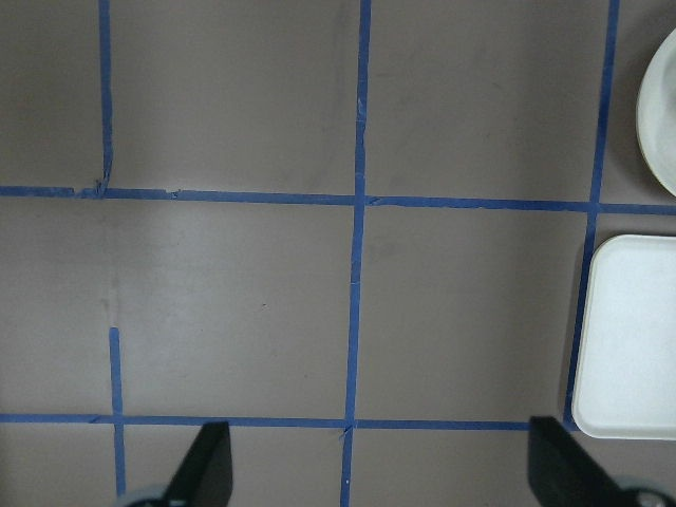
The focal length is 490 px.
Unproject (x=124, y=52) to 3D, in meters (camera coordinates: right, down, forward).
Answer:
(-0.202, -0.188, 0.459)

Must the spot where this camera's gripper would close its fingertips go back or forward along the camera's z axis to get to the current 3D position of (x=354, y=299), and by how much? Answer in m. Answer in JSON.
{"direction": "forward", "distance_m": 0.345}

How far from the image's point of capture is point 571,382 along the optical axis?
1.728 ft

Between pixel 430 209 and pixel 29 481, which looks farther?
pixel 29 481

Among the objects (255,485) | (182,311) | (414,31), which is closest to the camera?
(414,31)

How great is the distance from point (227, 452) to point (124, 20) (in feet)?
1.468

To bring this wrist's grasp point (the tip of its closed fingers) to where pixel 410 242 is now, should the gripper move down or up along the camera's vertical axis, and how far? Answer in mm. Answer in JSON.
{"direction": "up", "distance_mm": 69}

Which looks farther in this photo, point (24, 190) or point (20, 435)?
point (20, 435)

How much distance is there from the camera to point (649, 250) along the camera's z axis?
0.503 m

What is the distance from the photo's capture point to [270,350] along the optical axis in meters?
0.512

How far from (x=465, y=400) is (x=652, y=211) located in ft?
0.897

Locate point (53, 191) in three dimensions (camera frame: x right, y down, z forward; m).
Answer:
(-0.279, -0.060, 0.477)

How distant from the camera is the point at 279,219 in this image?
489 millimetres

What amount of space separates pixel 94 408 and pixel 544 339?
1.574 feet

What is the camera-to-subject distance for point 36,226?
482mm

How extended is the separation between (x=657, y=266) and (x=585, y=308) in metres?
0.085

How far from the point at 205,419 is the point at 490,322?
1.043 feet

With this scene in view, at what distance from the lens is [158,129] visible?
0.471 metres

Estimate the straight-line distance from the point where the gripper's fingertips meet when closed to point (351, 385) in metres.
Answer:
0.369

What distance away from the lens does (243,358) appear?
512 millimetres

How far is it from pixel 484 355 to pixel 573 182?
0.651 ft

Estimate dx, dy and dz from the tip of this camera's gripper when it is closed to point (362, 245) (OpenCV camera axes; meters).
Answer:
(0.011, -0.066, 0.336)

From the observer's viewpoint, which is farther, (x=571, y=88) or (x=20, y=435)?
(x=20, y=435)

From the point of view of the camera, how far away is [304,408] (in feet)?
1.717

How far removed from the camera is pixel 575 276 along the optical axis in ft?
1.665

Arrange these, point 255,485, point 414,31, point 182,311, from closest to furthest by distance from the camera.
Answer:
point 414,31 → point 182,311 → point 255,485

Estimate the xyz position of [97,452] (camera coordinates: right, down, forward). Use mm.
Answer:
(-260, 214, 525)
